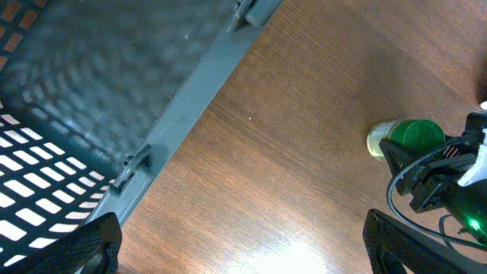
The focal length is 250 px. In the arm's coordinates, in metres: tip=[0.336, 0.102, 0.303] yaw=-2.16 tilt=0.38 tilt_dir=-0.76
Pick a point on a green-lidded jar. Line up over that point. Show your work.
Green-lidded jar: at (416, 133)
Going straight down, the gripper lands at: (230, 143)
Offset right in the image ≈ 0.255 m
Offset up in the image ≈ 0.023 m
Image right, in the arm's axes = (cos(yaw), sin(yaw)) = (cos(-2.16), sin(-2.16)) = (-0.556, -0.831)
Image up, in the arm's axes = (-sin(yaw), cos(yaw)) = (0.831, -0.556)
Move = offset right × image right + offset up × image up = 0.255 × (-0.556, -0.831) + 0.023 × (0.831, -0.556) = (-0.123, -0.225) m
Target = tip + move = (0.336, 0.102) + (-0.123, -0.225) = (0.213, -0.123) m
Length of the move = √((-0.123)² + (-0.225)²) = 0.256 m
Lined up already (within 0.02 m)? 0.256 ≥ 0.02, so no
